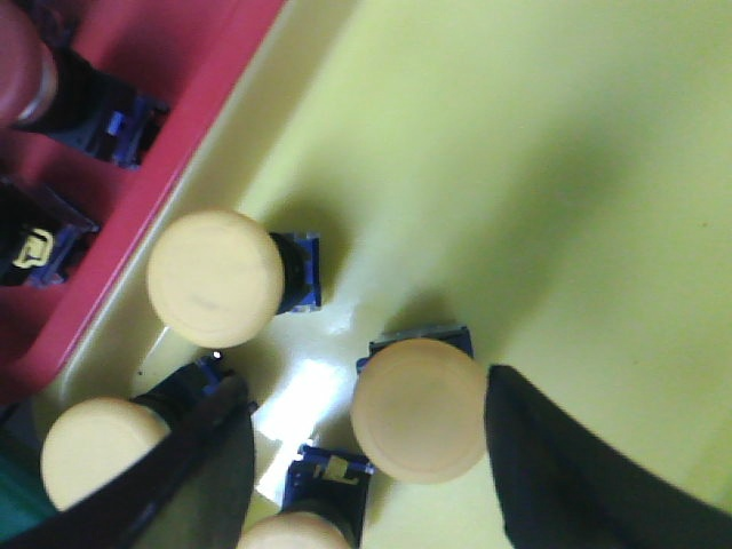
distance from camera to the point at (x=149, y=124) = 0.220m.
camera depth of the point at (x=219, y=437) = 0.090m.
straight-line distance the point at (x=382, y=146) to the point at (x=331, y=237) = 0.042m.
